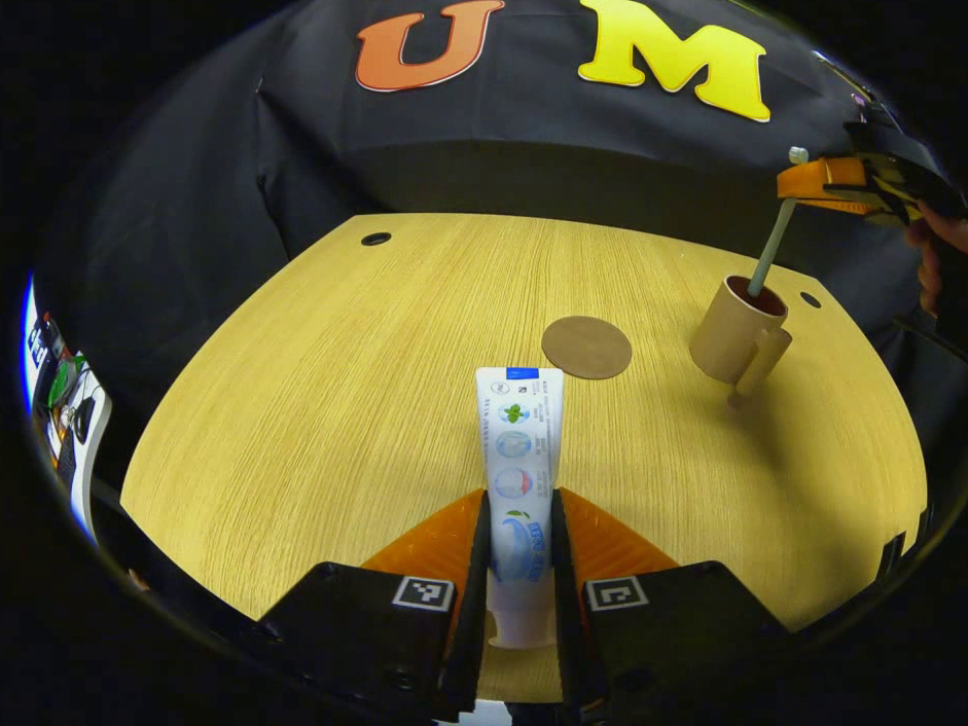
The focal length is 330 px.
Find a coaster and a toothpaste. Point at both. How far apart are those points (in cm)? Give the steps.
Coaster: at (585, 348), depth ≈ 31.0 cm
Toothpaste: at (521, 448), depth ≈ 13.4 cm
Difference in the image plane ≈ 8.3 cm
Depth difference = 31.0 - 13.4 = 17.6 cm
Straight-line distance = √(difference in the image plane² + depth difference²) = √(8.3² + 17.6²) = 19.5 cm
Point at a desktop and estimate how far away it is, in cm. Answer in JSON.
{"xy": [335, 398], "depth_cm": 25.0}
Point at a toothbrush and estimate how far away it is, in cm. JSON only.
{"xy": [771, 254], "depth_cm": 21.2}
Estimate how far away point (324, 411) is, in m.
0.238
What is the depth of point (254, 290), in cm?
54.7
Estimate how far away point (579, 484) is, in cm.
21.6
